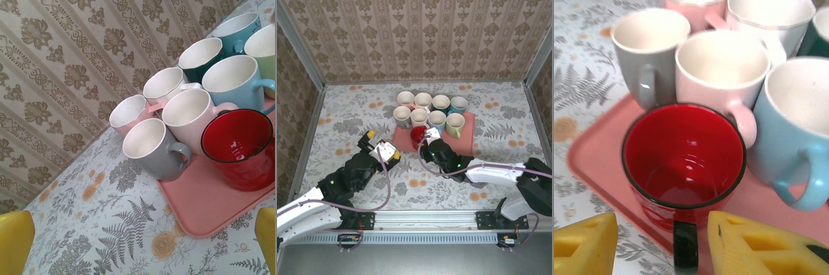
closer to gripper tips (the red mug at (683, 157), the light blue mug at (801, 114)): The red mug.
